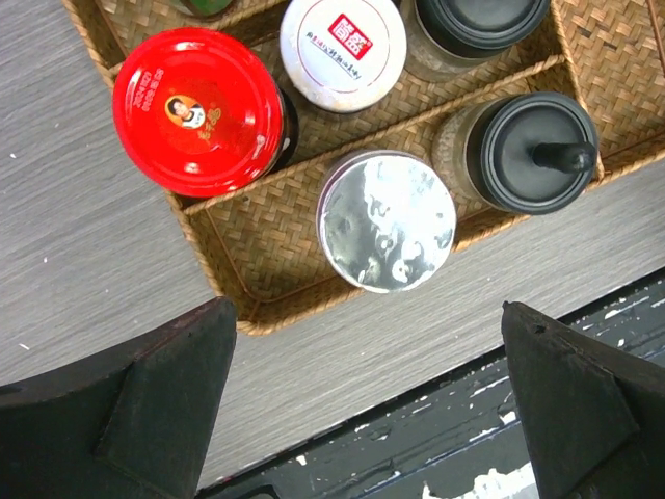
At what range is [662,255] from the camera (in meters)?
0.339

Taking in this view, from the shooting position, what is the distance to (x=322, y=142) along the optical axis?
318 millimetres

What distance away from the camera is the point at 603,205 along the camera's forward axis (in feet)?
1.083

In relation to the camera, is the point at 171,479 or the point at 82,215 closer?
the point at 171,479

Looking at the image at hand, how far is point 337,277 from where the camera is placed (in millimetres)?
335

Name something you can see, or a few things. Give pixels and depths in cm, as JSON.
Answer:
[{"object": "white-lidded jar", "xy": [342, 50], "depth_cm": 21.5}, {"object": "silver-lidded jar", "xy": [387, 220], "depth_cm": 17.8}, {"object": "red-lidded jar", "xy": [197, 110], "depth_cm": 18.2}, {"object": "black-capped shaker", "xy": [537, 151], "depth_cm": 20.6}]

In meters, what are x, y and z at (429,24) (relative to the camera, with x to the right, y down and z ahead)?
(0.047, -0.108, 0.211)

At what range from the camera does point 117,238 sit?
33.3cm

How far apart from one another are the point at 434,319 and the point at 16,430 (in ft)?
1.029

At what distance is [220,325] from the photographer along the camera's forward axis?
0.447 feet

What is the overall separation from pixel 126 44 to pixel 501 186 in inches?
9.99

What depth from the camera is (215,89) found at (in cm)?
18.1

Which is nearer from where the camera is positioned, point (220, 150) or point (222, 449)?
point (220, 150)

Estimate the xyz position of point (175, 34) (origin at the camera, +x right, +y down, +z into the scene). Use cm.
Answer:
(-6.0, -8.2, 17.8)

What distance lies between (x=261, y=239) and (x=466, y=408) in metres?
0.217

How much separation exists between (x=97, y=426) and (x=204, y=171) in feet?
0.412

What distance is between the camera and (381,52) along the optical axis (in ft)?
0.706
